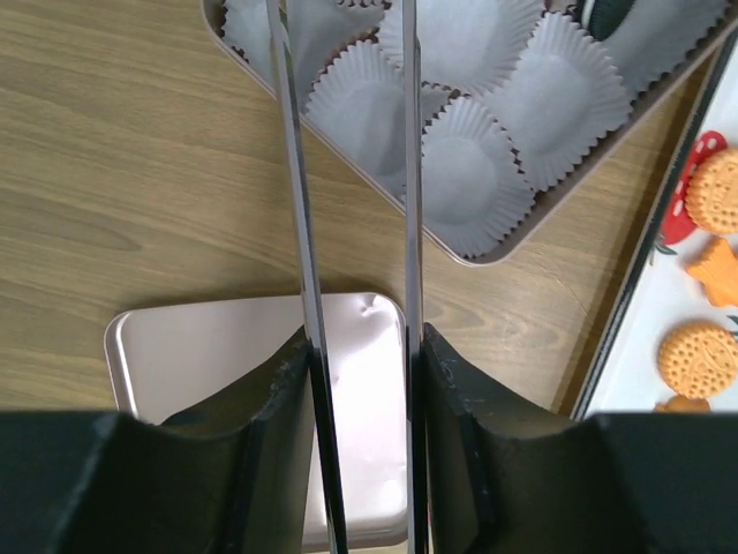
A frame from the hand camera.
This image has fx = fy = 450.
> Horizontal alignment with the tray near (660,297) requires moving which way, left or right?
Going by the photo, right.
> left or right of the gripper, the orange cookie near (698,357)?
I'd say right.
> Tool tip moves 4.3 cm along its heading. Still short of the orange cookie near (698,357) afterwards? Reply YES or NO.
YES.
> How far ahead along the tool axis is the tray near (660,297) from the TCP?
Looks like 8.6 cm.
